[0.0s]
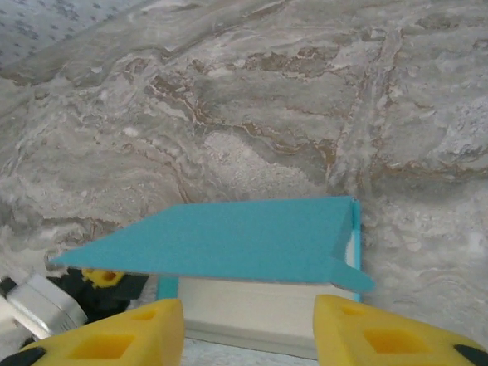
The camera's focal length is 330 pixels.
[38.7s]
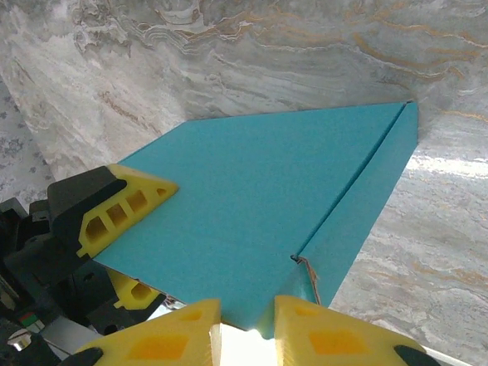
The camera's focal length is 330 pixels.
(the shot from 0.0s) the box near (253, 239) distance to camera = 0.22 meters
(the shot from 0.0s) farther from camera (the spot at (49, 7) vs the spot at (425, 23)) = the spot at (49, 7)
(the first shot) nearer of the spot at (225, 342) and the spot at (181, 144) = the spot at (225, 342)
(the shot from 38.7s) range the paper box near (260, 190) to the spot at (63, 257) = 0.09 meters
